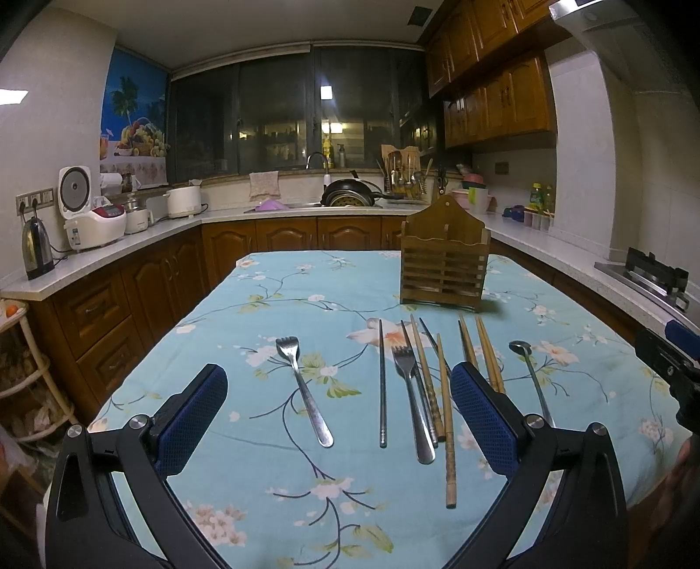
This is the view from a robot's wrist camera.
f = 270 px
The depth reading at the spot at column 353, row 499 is 0.150 meters.
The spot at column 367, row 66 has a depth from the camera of 1.667 meters.
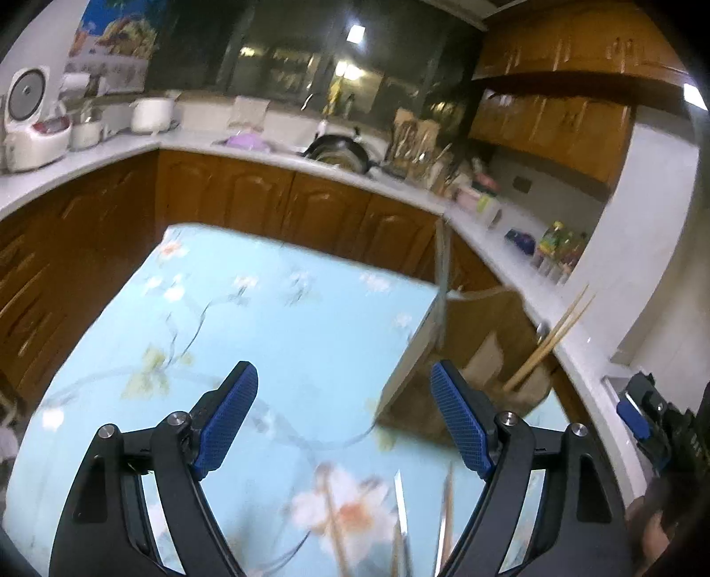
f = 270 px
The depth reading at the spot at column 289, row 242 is 1.290 meters.
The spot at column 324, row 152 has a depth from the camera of 1.165 meters.
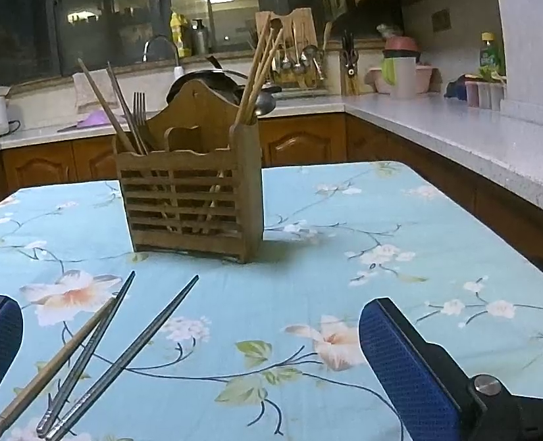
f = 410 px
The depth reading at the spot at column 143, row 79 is 1.871 meters.
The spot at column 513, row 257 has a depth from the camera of 0.357 meters.
